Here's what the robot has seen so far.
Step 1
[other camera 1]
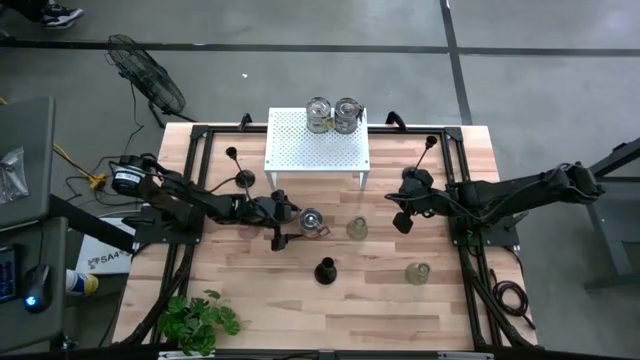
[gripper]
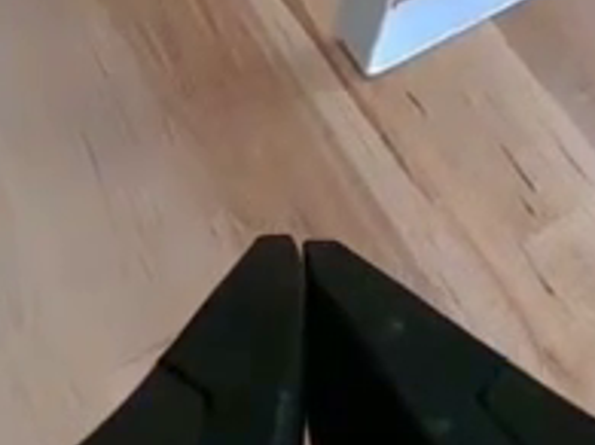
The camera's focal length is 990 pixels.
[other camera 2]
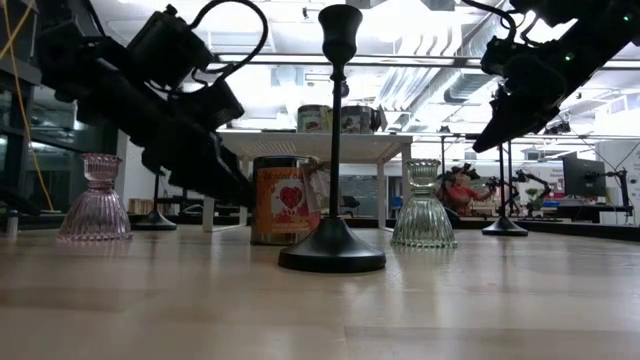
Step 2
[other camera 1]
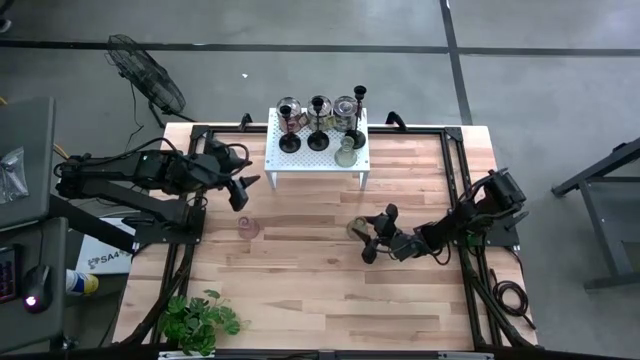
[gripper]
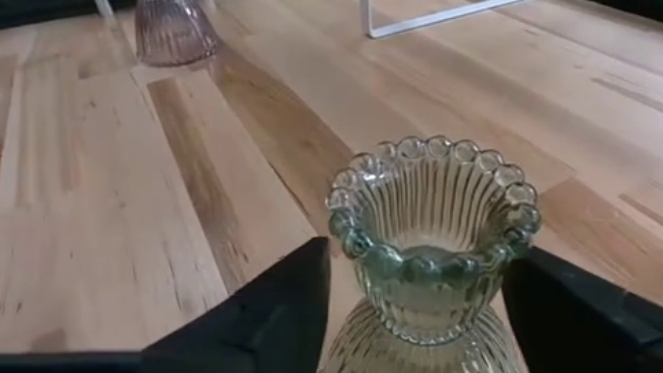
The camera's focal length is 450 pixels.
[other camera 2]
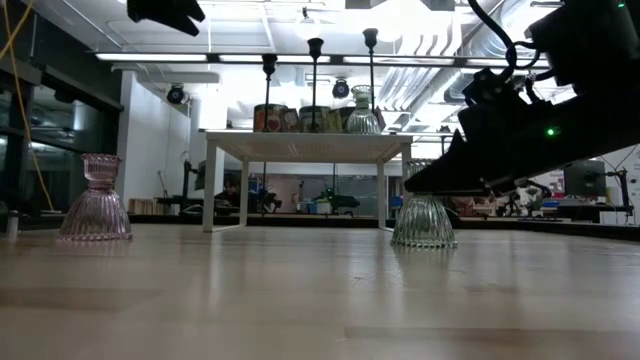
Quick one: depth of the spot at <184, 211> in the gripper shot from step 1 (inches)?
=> 9.5 in
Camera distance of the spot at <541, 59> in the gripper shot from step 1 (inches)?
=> 10.5 in
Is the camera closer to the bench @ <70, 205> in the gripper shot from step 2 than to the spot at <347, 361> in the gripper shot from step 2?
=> no
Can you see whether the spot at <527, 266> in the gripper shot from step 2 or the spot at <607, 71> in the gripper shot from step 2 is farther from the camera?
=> the spot at <607, 71> in the gripper shot from step 2
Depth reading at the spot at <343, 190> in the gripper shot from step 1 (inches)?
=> 9.7 in
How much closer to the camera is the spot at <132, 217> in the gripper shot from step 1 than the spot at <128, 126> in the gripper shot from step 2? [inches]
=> 2.5 in
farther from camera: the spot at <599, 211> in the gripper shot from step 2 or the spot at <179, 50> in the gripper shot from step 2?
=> the spot at <179, 50> in the gripper shot from step 2
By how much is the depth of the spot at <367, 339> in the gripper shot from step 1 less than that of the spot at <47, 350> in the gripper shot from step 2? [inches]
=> 3.7 in
